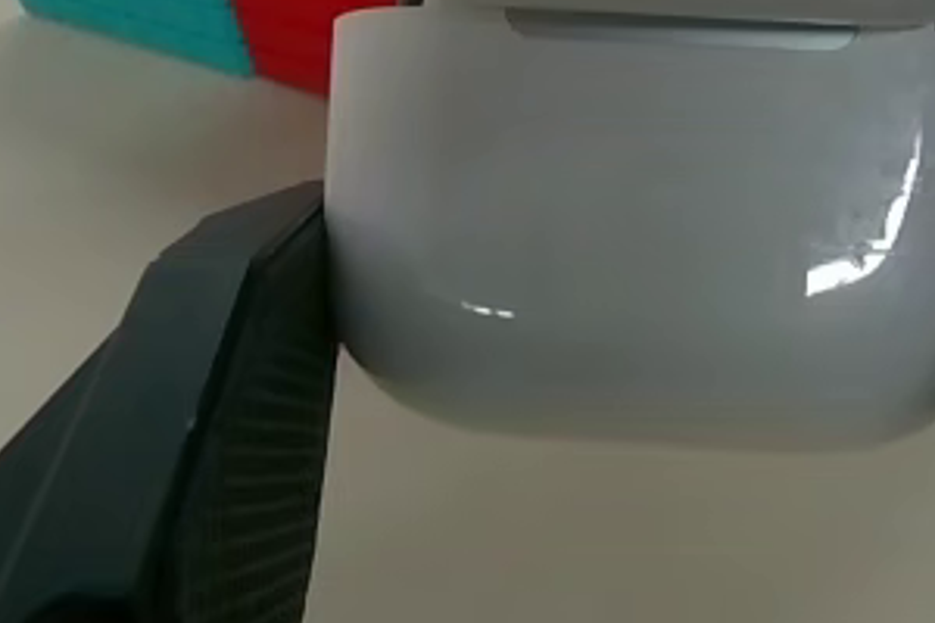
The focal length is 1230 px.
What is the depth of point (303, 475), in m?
0.083
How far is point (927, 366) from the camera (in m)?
0.086
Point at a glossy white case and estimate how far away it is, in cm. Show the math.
Location: (715, 235)
Edge pixels: (655, 436), (678, 26)
Size in the image = √((678 − 655)² + (436 − 26)²) = 411 px
Actual size ≈ 2.9 cm
Depth = focal length × actual size / size in the image = 1230 × 2.9 / 411 = 8.7 cm
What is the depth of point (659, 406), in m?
0.087
